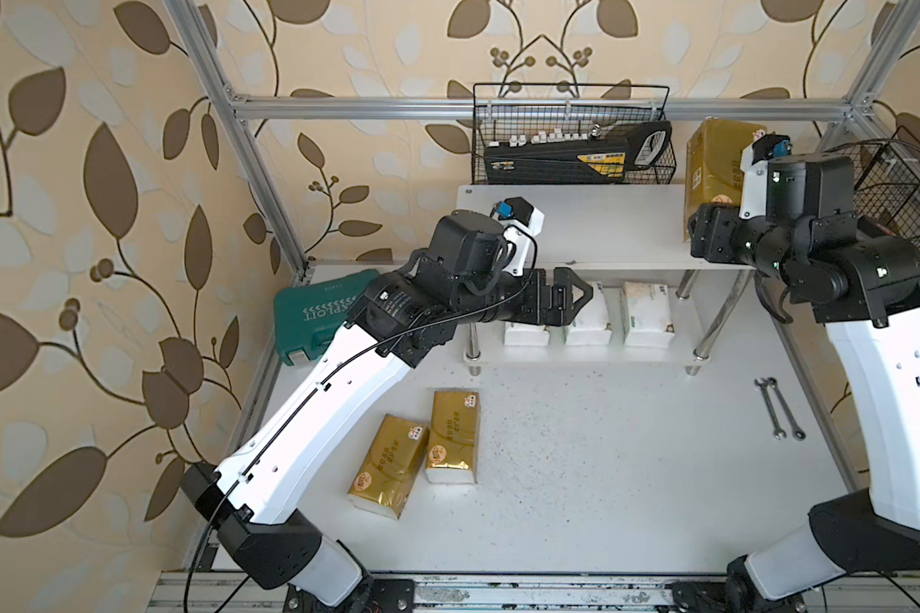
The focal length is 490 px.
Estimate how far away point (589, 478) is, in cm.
89.3
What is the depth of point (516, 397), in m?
0.996
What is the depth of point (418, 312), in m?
0.434
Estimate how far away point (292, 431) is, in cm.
41.7
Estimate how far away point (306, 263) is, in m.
1.268
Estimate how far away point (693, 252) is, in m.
0.605
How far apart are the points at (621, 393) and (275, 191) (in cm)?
88.8
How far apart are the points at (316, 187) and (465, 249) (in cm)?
78.1
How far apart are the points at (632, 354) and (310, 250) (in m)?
0.838
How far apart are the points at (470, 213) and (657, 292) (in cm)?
62.5
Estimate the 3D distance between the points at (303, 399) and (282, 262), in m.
0.889
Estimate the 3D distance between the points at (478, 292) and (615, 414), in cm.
58.6
